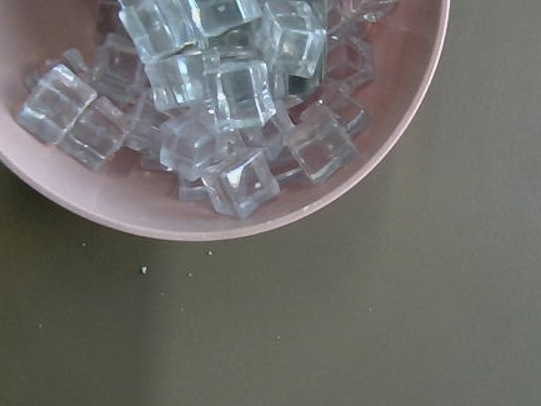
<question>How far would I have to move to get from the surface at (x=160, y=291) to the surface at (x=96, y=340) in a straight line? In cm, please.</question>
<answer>4.5</answer>
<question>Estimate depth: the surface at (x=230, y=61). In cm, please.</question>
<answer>23.4</answer>
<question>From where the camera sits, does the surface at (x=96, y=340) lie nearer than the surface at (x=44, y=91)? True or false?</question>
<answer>false</answer>
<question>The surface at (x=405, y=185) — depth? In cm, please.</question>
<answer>32.5</answer>
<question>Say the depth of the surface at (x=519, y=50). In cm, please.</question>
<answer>32.1</answer>
